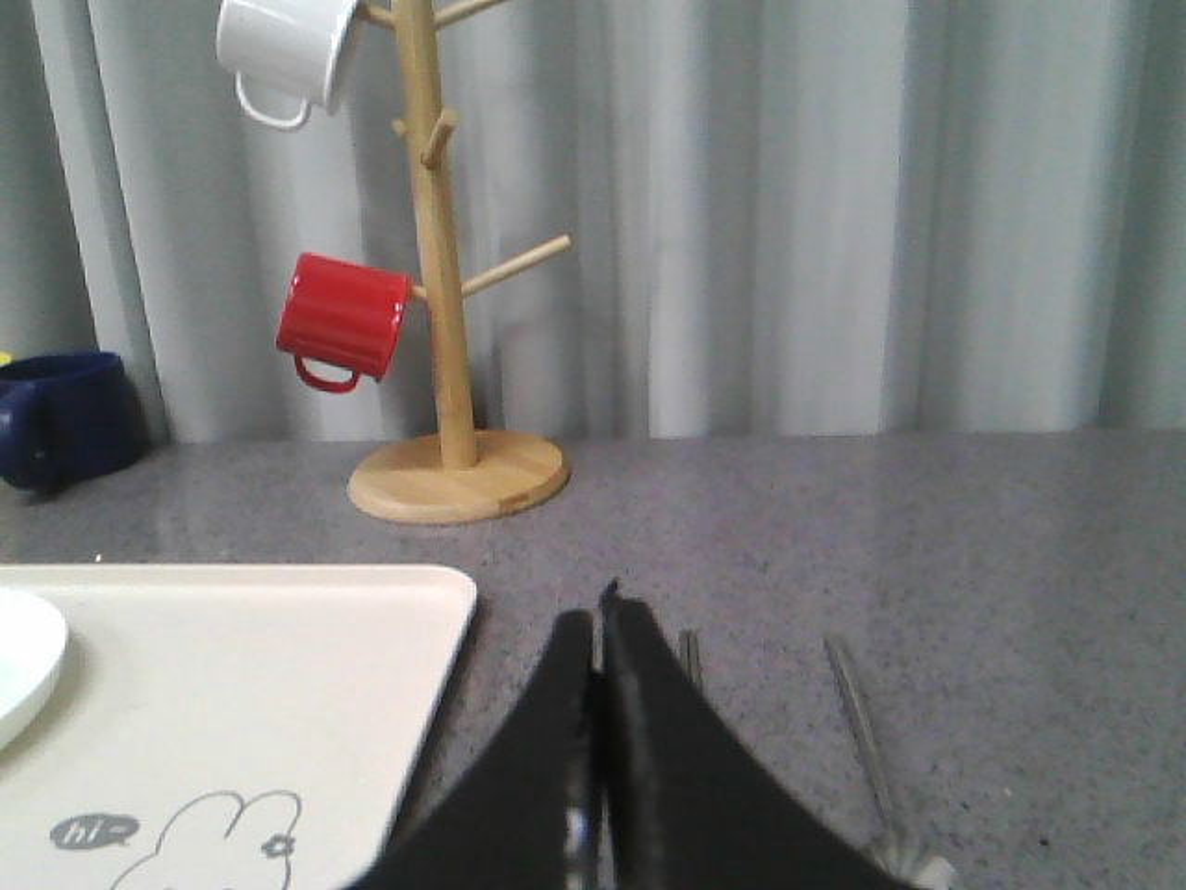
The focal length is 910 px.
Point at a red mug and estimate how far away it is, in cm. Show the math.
Location: (340, 321)
Opposite edges: (282, 312), (397, 341)
Size in the image = sqrt((397 - 282)**2 + (341 - 312)**2) = 119 px
True size ~ 6.8 cm
Depth = focal length * true size / size in the image = 910 * 6.8 / 119 = 52.0 cm
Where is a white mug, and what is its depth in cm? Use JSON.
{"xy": [288, 58], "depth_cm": 50.5}
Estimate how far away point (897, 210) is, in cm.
64.6
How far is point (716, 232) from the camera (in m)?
0.659
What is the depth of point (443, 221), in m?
0.574
